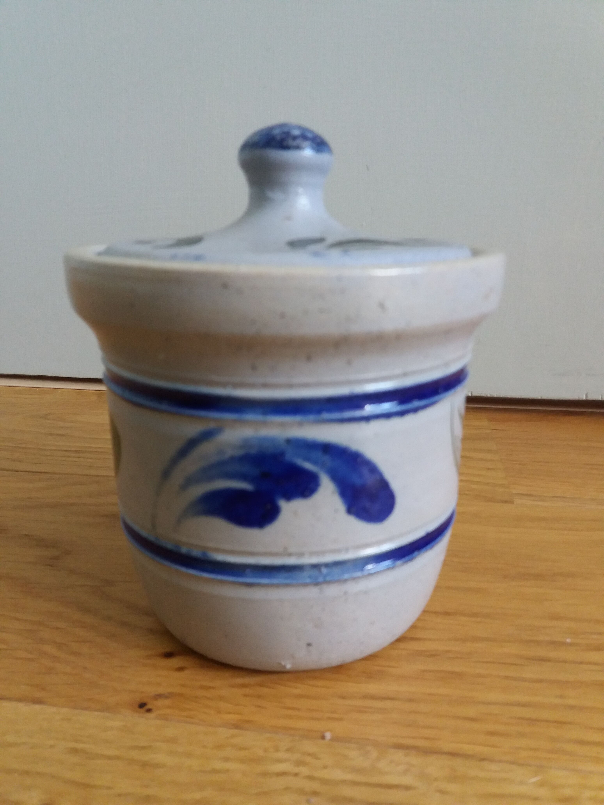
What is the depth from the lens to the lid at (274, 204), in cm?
17.1
